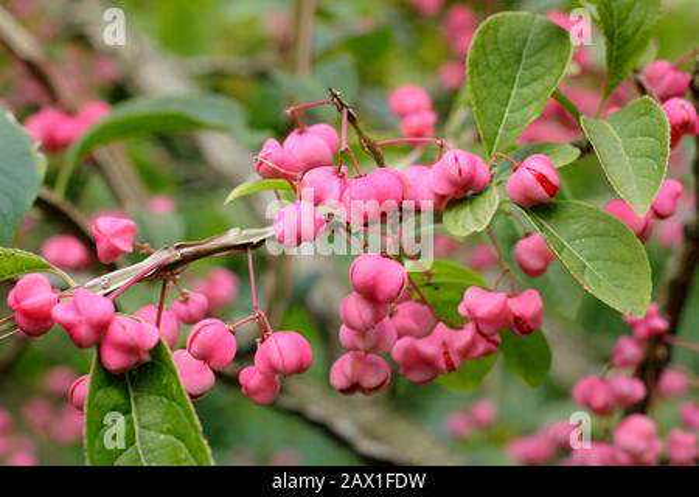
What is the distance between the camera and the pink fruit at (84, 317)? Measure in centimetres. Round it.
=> Approximately 29 centimetres.
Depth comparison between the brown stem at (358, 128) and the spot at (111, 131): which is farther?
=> The spot at (111, 131), it's more distant.
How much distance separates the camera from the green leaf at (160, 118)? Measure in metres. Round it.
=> It's 0.46 metres away.
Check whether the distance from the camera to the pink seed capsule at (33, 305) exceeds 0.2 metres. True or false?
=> true
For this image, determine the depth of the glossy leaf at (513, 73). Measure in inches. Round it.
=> Roughly 13 inches.
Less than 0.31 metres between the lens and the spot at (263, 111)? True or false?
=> false
